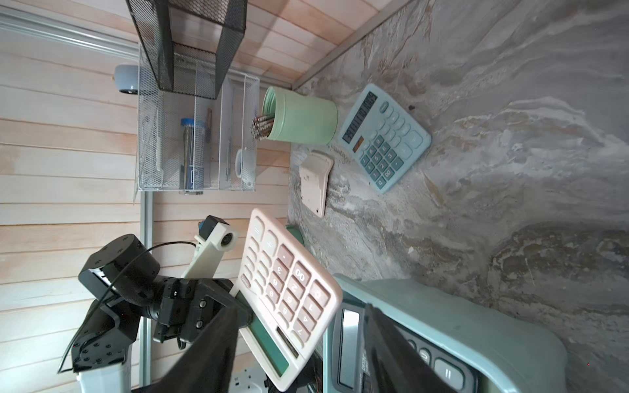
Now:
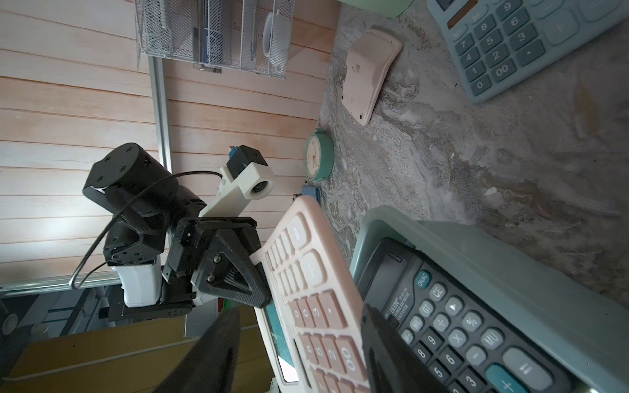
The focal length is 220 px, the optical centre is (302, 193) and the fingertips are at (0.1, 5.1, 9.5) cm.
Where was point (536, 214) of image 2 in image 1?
[438, 259]
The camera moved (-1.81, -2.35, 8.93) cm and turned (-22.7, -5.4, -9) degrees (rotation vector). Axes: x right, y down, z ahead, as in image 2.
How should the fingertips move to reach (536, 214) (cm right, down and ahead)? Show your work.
Same point in image 1: (438, 259)
Lens distortion: small
With the camera's turn undone = (438, 259) rotated by (22.7, 5.4, 9) degrees = (454, 193)
Parallax in x = 454 - 536 = -82 px
Pixels from centre = 454 - 302 = 152 px
Depth = (focal length × move right - pixels from centre × move ahead) / parallax = (220 × (-1.81) - 152 × 8.93) / (-82) = (-398.2 - 1357.36) / (-82) = -1755.56 / (-82) = 21.4 cm
Right of the camera ≈ 22.9 cm
Down from the camera ≈ 1.9 cm
Offset = (right, down, depth) - fingertips = (22.9, 1.9, 21.4) - (0.1, 5.1, 9.5) = (22.8, -3.2, 11.9) cm
Between the fingers? no
